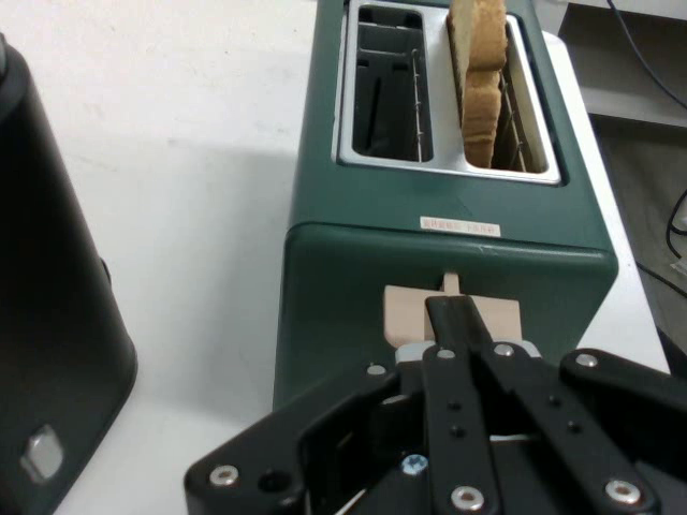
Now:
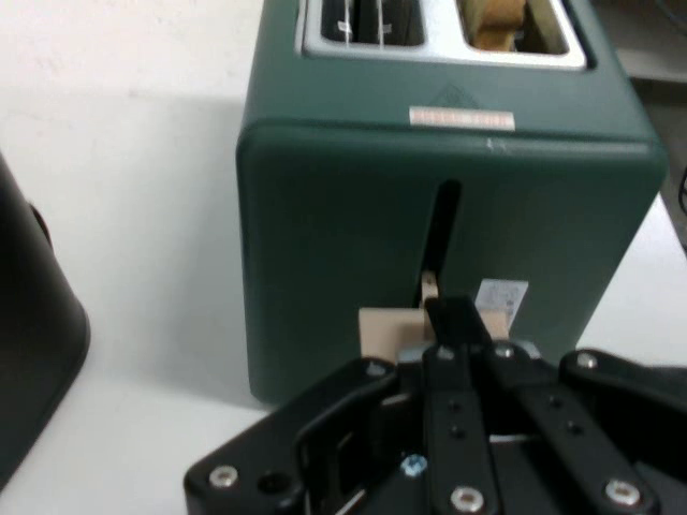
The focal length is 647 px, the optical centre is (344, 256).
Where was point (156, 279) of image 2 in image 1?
[191, 316]
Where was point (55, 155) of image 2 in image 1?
[103, 197]
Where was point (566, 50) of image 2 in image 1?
[545, 168]
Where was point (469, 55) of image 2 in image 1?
[469, 169]
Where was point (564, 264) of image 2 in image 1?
[538, 336]
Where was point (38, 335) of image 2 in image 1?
[101, 368]
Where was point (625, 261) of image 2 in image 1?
[600, 315]
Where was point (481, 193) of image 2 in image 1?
[473, 283]
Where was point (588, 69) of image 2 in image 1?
[562, 183]
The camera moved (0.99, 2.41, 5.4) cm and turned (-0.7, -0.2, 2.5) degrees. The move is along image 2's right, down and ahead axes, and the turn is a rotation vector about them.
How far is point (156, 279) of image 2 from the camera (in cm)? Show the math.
Match in image 1: (191, 316)
Lens distortion: small
Corrected for the turn = (191, 316) rotated by (0.7, 0.2, -2.5) degrees = (196, 315)
Parallax in x = 196 − 156 = 40 px
Pixels from centre = 196 − 344 = -148 px
Depth = (focal length × move right − pixels from centre × move ahead) ÷ parallax = (647 × 0.99 − (-148) × 5.4) ÷ 40 = (640.53 − (-799.2)) ÷ 40 = 1439.73 ÷ 40 = 36.0 cm
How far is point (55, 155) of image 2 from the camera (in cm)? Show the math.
Match in image 1: (103, 197)
Lens distortion: small
Corrected for the turn = (103, 197) rotated by (0.7, 0.2, -2.5) degrees = (103, 200)
Parallax in x = 103 − 55 = 48 px
Pixels from centre = 103 − 344 = -241 px
Depth = (focal length × move right − pixels from centre × move ahead) ÷ parallax = (647 × 0.99 − (-241) × 5.4) ÷ 48 = (640.53 − (-1301.4)) ÷ 48 = 1941.93 ÷ 48 = 40.5 cm
